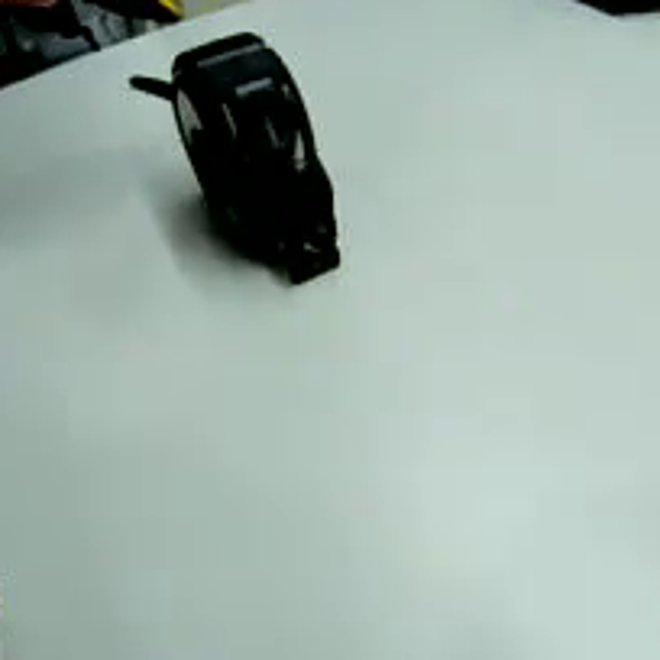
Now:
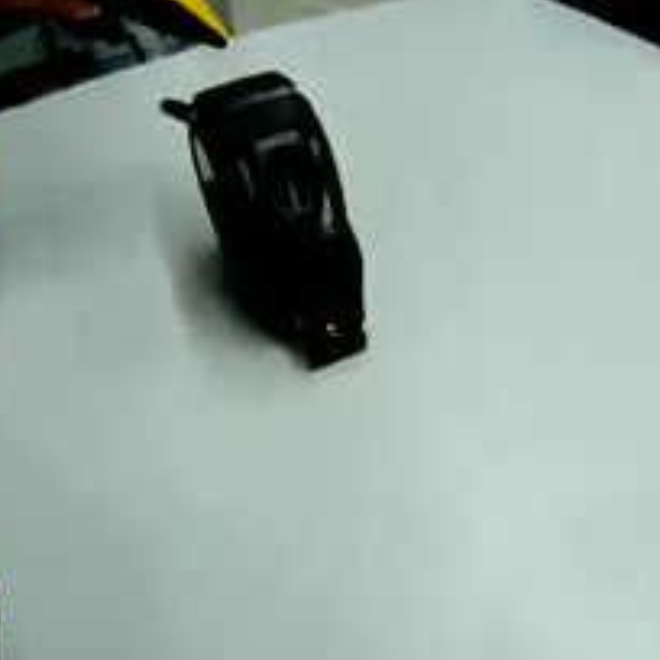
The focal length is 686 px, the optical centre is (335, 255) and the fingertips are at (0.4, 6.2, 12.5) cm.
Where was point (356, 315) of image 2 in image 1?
[330, 235]
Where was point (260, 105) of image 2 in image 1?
[235, 59]
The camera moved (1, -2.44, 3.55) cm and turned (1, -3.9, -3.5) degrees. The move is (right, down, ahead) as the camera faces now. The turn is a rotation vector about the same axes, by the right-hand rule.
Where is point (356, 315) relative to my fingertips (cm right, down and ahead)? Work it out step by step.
In image 1: (330, 235)
Lens distortion: small
Corrected for the turn = (330, 235) rotated by (-1, 3.9, 3.5) degrees = (378, 248)
Parallax in y = 248 − 315 = -67 px
Pixels from centre = 248 − 255 = -7 px
Depth = (focal length × move down − pixels from centre × move ahead) ÷ parallax = (686 × (-2.44) − (-7) × 3.55) ÷ (-67) = (-1673.84 − (-24.85)) ÷ (-67) = -1648.99 ÷ (-67) = 24.6 cm
Right of the camera = (x − centre x) × depth ÷ focal length = (356 − 335) × 24.6 ÷ 686 = 0.8 cm
Down from the camera = (y − centre y) × depth ÷ focal length = (315 − 255) × 24.6 ÷ 686 = 2.2 cm
Offset = (right, down, depth) − fingertips = (0.8, 2.2, 24.6) − (0.4, 6.2, 12.5) = (0.4, -4.0, 12.1) cm
Between the fingers? no
